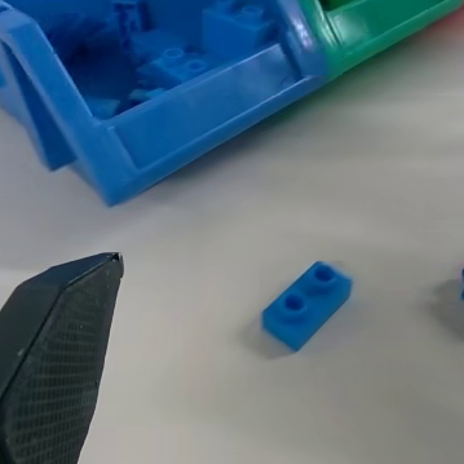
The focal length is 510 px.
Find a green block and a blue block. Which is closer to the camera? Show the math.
Green block: pixel (367, 10), depth ≈ 26.2 cm
Blue block: pixel (301, 310), depth ≈ 17.0 cm
Compare the depths: 17.0 < 26.2
Answer: blue block
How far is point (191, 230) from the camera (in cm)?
21.1
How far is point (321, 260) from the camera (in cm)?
19.7
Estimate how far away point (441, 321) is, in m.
0.175
